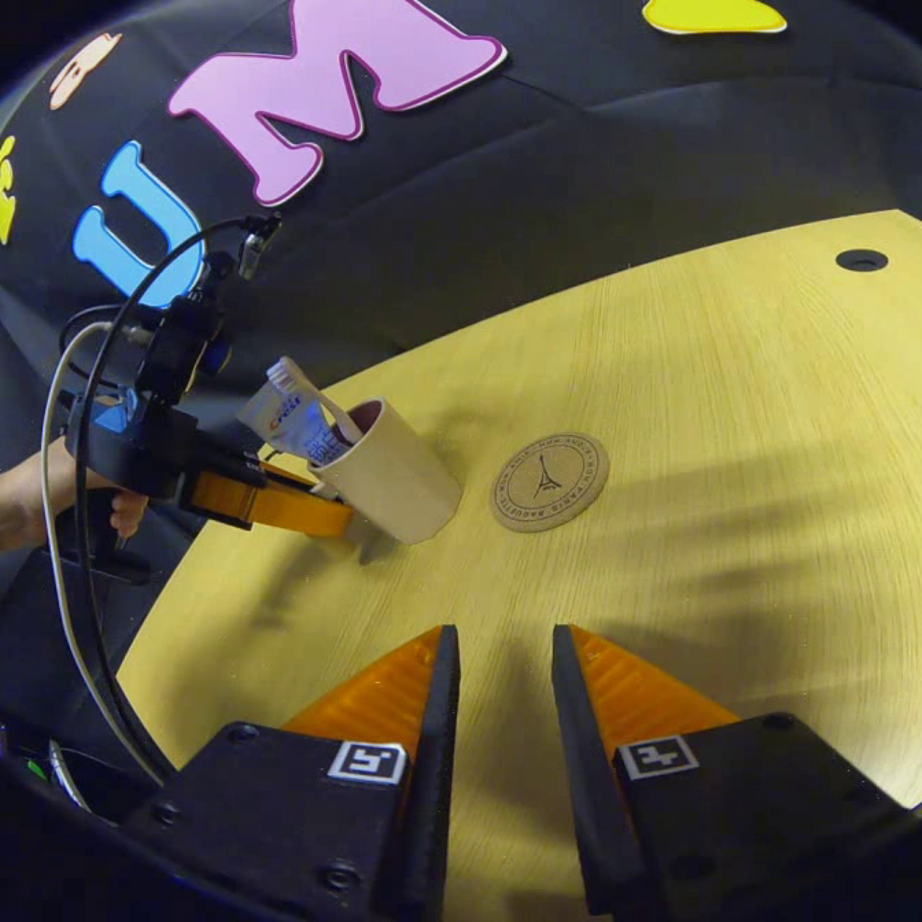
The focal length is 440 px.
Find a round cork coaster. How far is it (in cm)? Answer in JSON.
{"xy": [549, 480], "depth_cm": 29.9}
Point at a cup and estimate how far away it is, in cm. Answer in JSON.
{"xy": [405, 490], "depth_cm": 30.3}
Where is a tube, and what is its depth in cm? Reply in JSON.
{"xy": [288, 415], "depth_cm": 27.6}
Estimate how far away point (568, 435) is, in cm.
32.6
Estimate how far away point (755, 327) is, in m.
0.290
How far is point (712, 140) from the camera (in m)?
0.298
